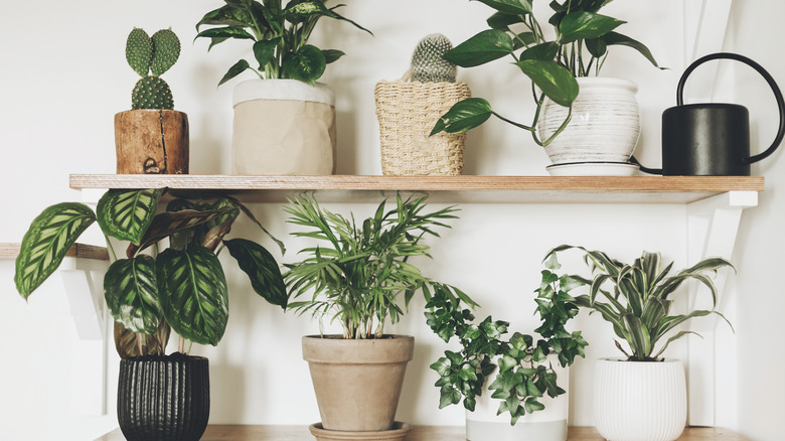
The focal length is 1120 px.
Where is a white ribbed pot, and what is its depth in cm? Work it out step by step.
Position in the image: (594, 123)
Endpoints: (545, 148), (637, 101)
Size in the image = sqrt((637 - 545)^2 + (148 - 101)^2) = 103 px
True size ≈ 13.5 cm
Distance = focal length * true size / size in the image = 1120 * 13.5 / 103 = 146.8 cm
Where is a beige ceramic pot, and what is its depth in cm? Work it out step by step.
Position in the image: (357, 380)
Endpoints: (313, 385), (405, 373)
Size in the image = sqrt((405 - 313)^2 + (385 - 373)^2) = 93 px
True size ≈ 11.9 cm
Distance = focal length * true size / size in the image = 1120 * 11.9 / 93 = 143.3 cm
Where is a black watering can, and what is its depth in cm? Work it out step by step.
Position in the image: (711, 133)
Endpoints: (652, 173), (777, 87)
Size in the image = sqrt((777 - 652)^2 + (173 - 87)^2) = 152 px
True size ≈ 19.9 cm
Distance = focal length * true size / size in the image = 1120 * 19.9 / 152 = 146.6 cm
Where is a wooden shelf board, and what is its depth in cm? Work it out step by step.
Position in the image: (438, 189)
Endpoints: (70, 184), (760, 189)
Size in the image = sqrt((760 - 70)^2 + (189 - 184)^2) = 690 px
True size ≈ 89.0 cm
Distance = focal length * true size / size in the image = 1120 * 89.0 / 690 = 144.5 cm
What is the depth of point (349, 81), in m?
1.655
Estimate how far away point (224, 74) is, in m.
1.660
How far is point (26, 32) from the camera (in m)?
1.662
